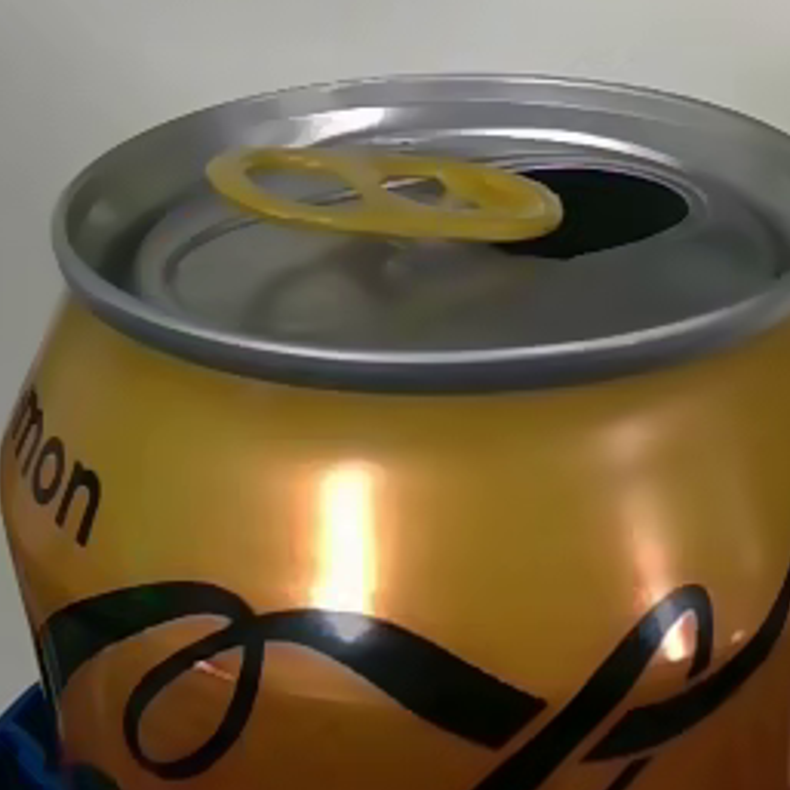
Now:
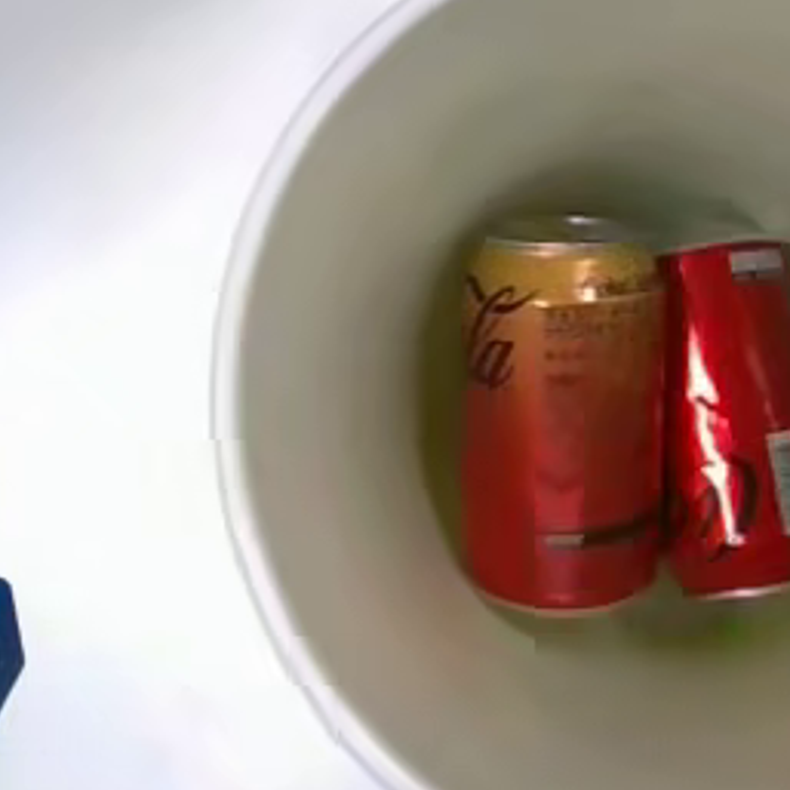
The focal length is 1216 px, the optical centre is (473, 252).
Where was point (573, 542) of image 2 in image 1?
out of view
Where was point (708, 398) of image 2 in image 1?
out of view
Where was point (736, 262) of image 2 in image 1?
out of view
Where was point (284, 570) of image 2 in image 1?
out of view
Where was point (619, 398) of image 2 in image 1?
out of view
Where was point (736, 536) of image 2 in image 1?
out of view
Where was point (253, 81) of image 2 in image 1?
out of view
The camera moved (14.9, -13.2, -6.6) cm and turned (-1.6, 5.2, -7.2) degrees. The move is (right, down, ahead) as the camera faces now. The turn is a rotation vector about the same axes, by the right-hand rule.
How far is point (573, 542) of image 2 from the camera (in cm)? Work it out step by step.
In image 1: out of view, so can't triangulate
Estimated depth ≈ 36.8 cm
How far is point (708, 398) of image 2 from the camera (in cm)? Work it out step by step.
In image 1: out of view, so can't triangulate
Estimated depth ≈ 39.8 cm
